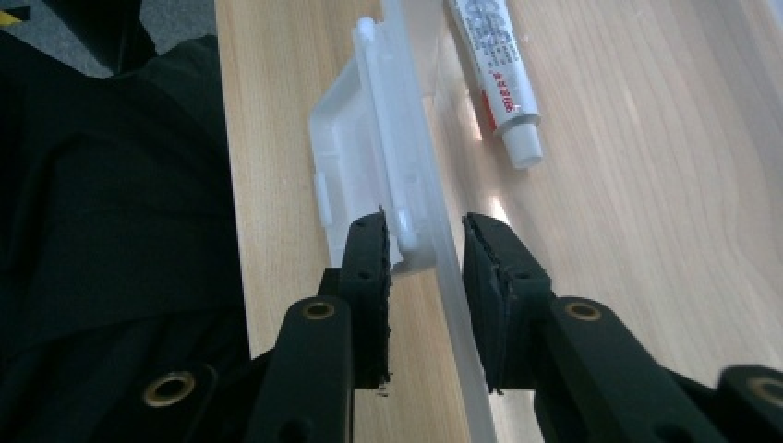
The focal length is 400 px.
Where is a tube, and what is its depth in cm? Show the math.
Location: (519, 119)
Edges: (481, 86), (525, 72)
Span in pixels = sqrt((525 - 481)^2 + (86 - 72)^2) = 46 px
Real span: about 2.0 cm
Depth = focal length * real span / span in pixels = 400 * 2.0 / 46 = 17.4 cm
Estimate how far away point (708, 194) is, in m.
0.182
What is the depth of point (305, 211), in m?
0.195
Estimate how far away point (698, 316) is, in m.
0.171
